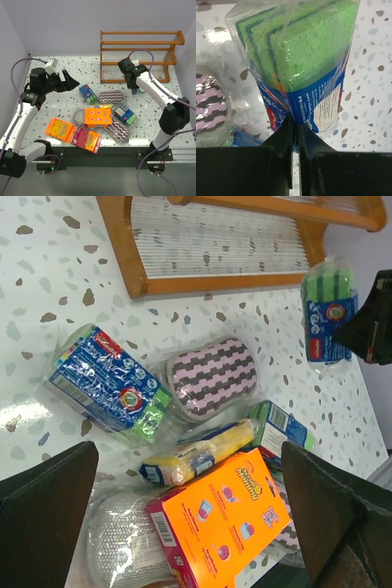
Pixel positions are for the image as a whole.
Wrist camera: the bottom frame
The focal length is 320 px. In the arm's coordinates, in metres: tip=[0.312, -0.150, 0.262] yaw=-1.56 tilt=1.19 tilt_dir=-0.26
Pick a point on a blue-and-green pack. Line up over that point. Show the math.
Blue-and-green pack: pixel (106, 392)
Where the gripper would land: (66, 466)
Error right in the image: about 0.015 m
Error up in the image: about 0.070 m
Image right, in the arm's axes = (cos(yaw), sin(yaw)) = (cos(-1.56), sin(-1.56)) = (0.011, -1.000)
Image up, in the arm's axes = (-sin(yaw), cos(yaw)) = (1.000, 0.011)
Move = error right * image right + error up * image up = 0.015 * (0.011, -1.000) + 0.070 * (1.000, 0.011) = (0.070, -0.014) m
Target = tip + move = (0.312, -0.150) + (0.070, -0.014) = (0.382, -0.164) m
Length of the move = sqrt(0.070^2 + (-0.014)^2) = 0.071 m
Lined up already (within 0.02 m)? 0.071 >= 0.02, so no
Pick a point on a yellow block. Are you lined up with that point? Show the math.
Yellow block: pixel (196, 453)
Where the gripper would land: (66, 466)
Error right in the image: about 0.118 m
Error up in the image: about 0.015 m
Image right, in the arm's axes = (cos(yaw), sin(yaw)) = (cos(-1.56), sin(-1.56)) = (0.011, -1.000)
Image up, in the arm's axes = (-sin(yaw), cos(yaw)) = (1.000, 0.011)
Move = error right * image right + error up * image up = 0.118 * (0.011, -1.000) + 0.015 * (1.000, 0.011) = (0.016, -0.118) m
Target = tip + move = (0.312, -0.150) + (0.016, -0.118) = (0.328, -0.268) m
Length of the move = sqrt(0.016^2 + (-0.118)^2) = 0.119 m
Lined up (within 0.02 m)? 0.119 >= 0.02, so no
